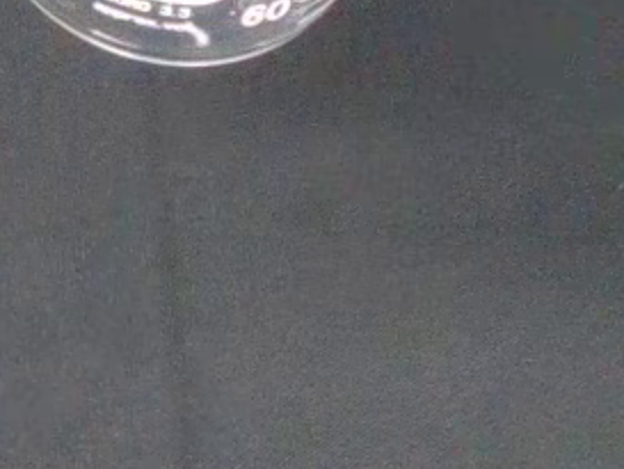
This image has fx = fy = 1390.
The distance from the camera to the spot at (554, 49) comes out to 14.3 inches.
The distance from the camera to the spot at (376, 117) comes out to 13.3 inches.
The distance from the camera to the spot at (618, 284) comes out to 13.0 inches.
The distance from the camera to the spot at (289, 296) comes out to 12.0 inches.
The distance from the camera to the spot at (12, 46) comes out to 12.5 inches.
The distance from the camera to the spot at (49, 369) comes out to 11.0 inches.
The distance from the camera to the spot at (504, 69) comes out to 14.0 inches.
